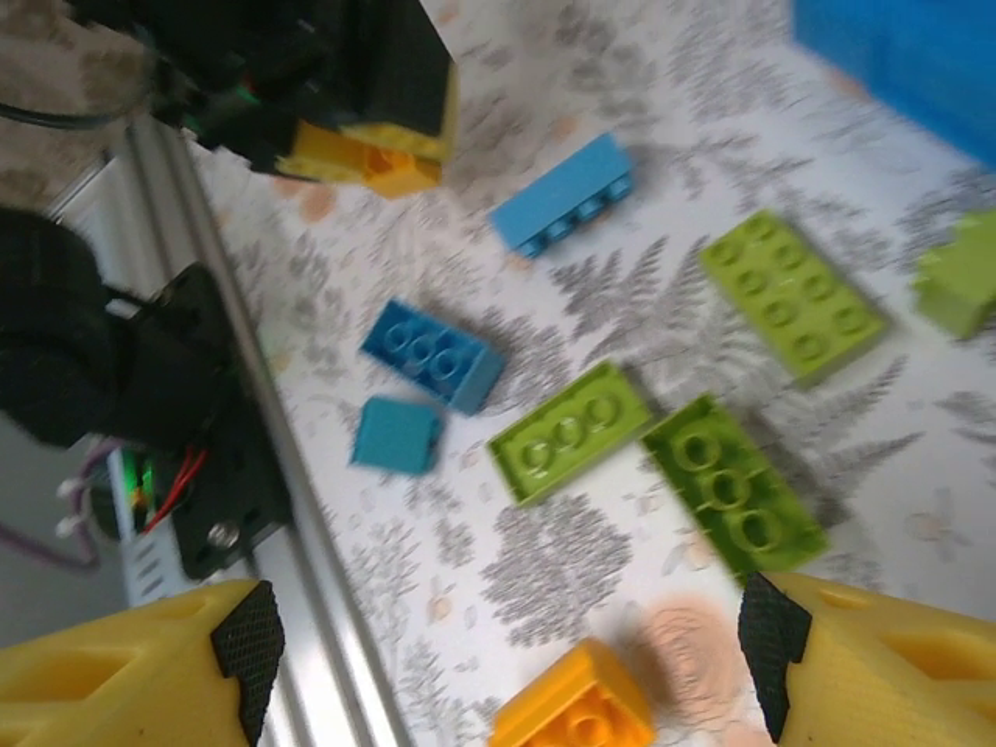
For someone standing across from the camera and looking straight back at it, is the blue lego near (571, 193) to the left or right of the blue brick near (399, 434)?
left
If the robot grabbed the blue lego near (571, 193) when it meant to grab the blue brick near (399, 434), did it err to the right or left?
right
